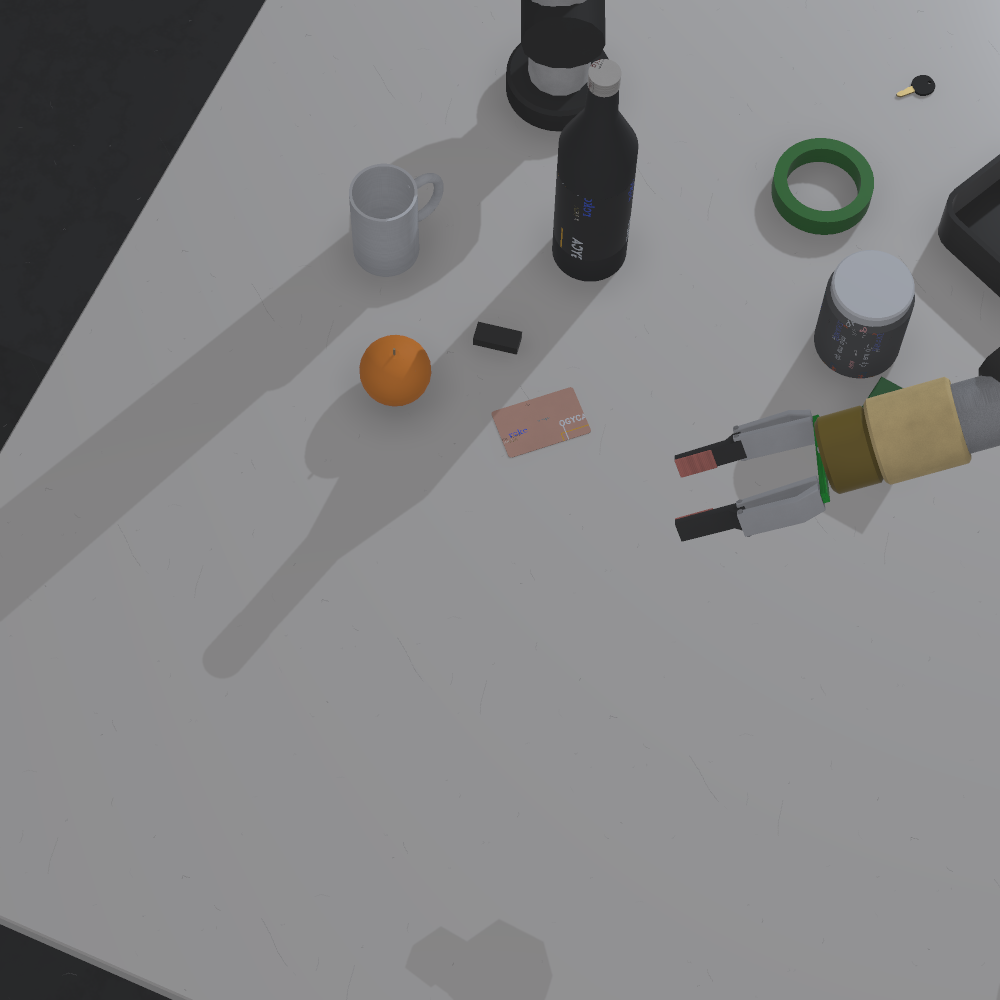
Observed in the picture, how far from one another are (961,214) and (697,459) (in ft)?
1.81

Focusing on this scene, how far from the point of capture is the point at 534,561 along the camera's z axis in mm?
2280

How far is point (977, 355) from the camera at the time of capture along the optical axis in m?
2.38

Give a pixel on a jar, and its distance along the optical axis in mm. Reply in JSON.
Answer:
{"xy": [864, 314], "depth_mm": 2271}

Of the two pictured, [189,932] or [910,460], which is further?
[189,932]

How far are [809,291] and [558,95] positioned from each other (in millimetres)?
332

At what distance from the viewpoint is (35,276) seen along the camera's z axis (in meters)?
3.19

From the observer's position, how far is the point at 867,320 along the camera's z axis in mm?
2271

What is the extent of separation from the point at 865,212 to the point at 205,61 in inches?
48.78

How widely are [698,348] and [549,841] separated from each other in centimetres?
53.5

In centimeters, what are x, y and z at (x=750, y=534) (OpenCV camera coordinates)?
(20.7, 2.8, 197.0)

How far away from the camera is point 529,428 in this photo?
92.18 inches

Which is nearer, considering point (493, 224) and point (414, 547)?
point (414, 547)

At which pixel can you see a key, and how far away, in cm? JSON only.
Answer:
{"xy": [919, 87], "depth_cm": 252.3}

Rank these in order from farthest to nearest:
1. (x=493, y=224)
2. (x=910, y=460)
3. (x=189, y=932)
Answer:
1. (x=493, y=224)
2. (x=189, y=932)
3. (x=910, y=460)

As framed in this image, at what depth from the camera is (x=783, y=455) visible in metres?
2.33

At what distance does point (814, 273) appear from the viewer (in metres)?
2.42

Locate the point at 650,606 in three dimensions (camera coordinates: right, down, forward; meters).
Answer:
(0.142, 0.101, 2.261)

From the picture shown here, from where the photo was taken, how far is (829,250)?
243.7 cm
